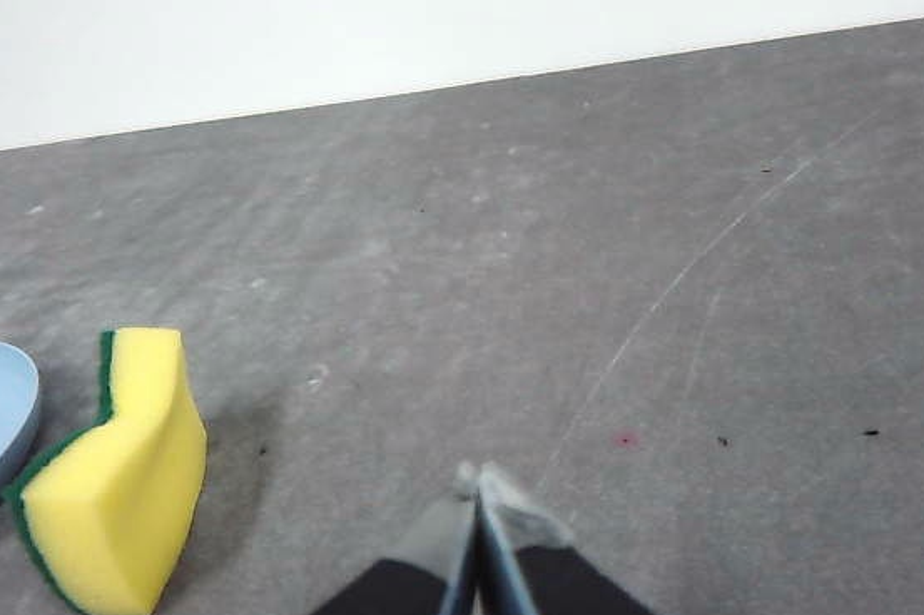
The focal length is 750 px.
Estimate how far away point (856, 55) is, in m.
0.615
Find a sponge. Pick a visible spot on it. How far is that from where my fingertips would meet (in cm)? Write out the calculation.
Where the fingertips would meet: pixel (478, 489), depth ≈ 13.4 cm
Sponge: pixel (104, 503), depth ≈ 22.8 cm
Ahead = object depth - fingertip depth = 22.8 - 13.4 = 9.4 cm
Right of the fingertips ≈ -11.3 cm
Down from the fingertips ≈ 2.2 cm
Straight-line distance = sqrt(ahead^2 + right^2 + down^2) = sqrt(9.4^2 + (-11.3)^2 + 2.2^2) = 14.9 cm
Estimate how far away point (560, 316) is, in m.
0.381
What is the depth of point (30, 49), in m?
0.787
